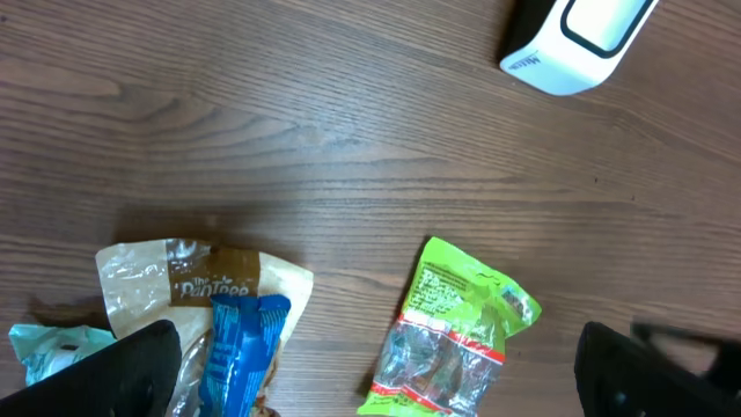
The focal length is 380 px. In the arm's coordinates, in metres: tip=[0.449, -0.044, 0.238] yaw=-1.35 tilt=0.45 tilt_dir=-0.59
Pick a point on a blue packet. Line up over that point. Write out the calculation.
Blue packet: at (248, 316)
Going straight down, the gripper lands at: (277, 206)
Error right in the image ≈ -0.028 m
Error up in the image ≈ -0.072 m
Image right, in the arm's axes = (cos(yaw), sin(yaw)) = (cos(-1.35), sin(-1.35)) = (0.219, -0.976)
Image up, in the arm's axes = (-sin(yaw), cos(yaw)) = (0.976, 0.219)
Move = error right × image right + error up × image up = -0.028 × (0.219, -0.976) + (-0.072) × (0.976, 0.219) = (-0.076, 0.012) m
New position = tip + move = (0.449, -0.044) + (-0.076, 0.012) = (0.373, -0.032) m
Distance to move = √((-0.076)² + 0.012²) = 0.077 m
Lined up before moving (within 0.02 m)? 0.077 ≥ 0.02, so no
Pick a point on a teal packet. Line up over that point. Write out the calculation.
Teal packet: at (50, 348)
Going straight down, the gripper lands at: (277, 206)
Error right in the image ≈ -0.159 m
Error up in the image ≈ -0.089 m
Image right, in the arm's axes = (cos(yaw), sin(yaw)) = (cos(-1.35), sin(-1.35)) = (0.219, -0.976)
Image up, in the arm's axes = (-sin(yaw), cos(yaw)) = (0.976, 0.219)
Move = error right × image right + error up × image up = -0.159 × (0.219, -0.976) + (-0.089) × (0.976, 0.219) = (-0.122, 0.136) m
New position = tip + move = (0.449, -0.044) + (-0.122, 0.136) = (0.327, 0.092) m
Distance to move = √((-0.122)² + 0.136²) = 0.183 m
Lined up before moving (within 0.02 m)? 0.183 ≥ 0.02, so no
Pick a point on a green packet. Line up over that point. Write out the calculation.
Green packet: at (467, 308)
Going straight down, the gripper lands at: (277, 206)
Error right in the image ≈ 0.187 m
Error up in the image ≈ -0.113 m
Image right, in the arm's axes = (cos(yaw), sin(yaw)) = (cos(-1.35), sin(-1.35)) = (0.219, -0.976)
Image up, in the arm's axes = (-sin(yaw), cos(yaw)) = (0.976, 0.219)
Move = error right × image right + error up × image up = 0.187 × (0.219, -0.976) + (-0.113) × (0.976, 0.219) = (-0.069, -0.207) m
New position = tip + move = (0.449, -0.044) + (-0.069, -0.207) = (0.380, -0.251) m
Distance to move = √((-0.069)² + (-0.207)²) = 0.218 m
Lined up before moving (within 0.02 m)? 0.218 ≥ 0.02, so no
